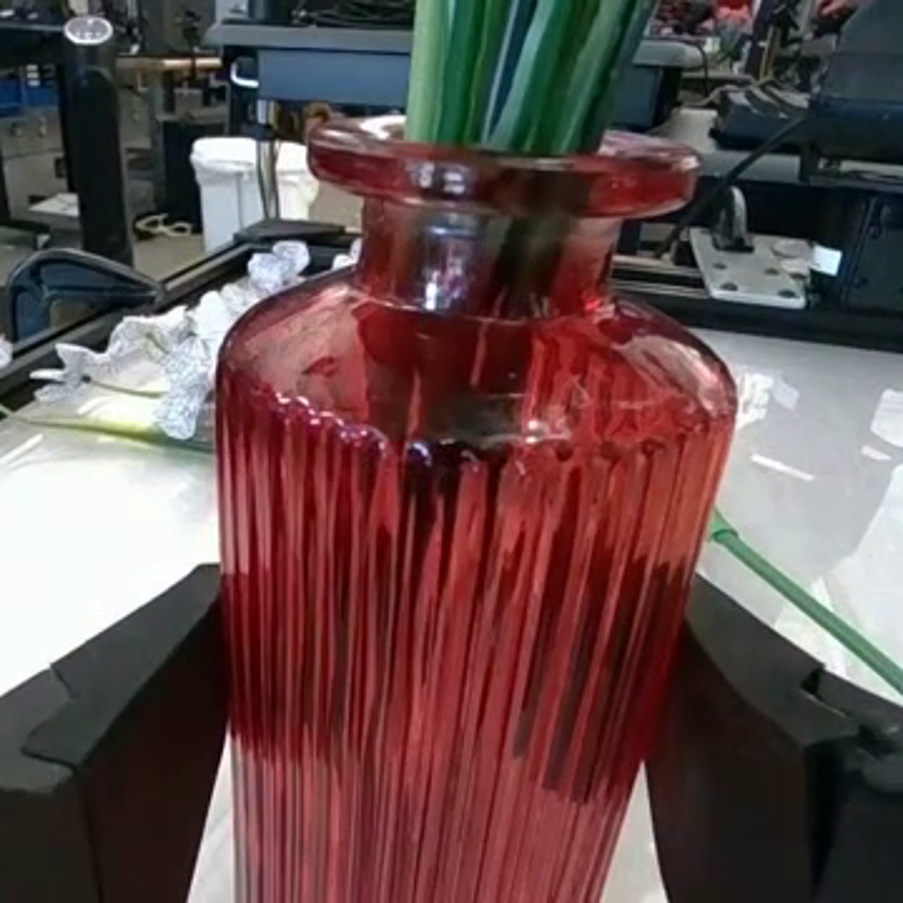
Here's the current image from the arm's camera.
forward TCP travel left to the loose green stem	9.1 cm
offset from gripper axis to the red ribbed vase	right: 0.1 cm, up: 2.4 cm
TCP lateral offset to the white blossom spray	left: 6.6 cm
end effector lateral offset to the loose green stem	right: 12.3 cm
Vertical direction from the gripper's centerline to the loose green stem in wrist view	down
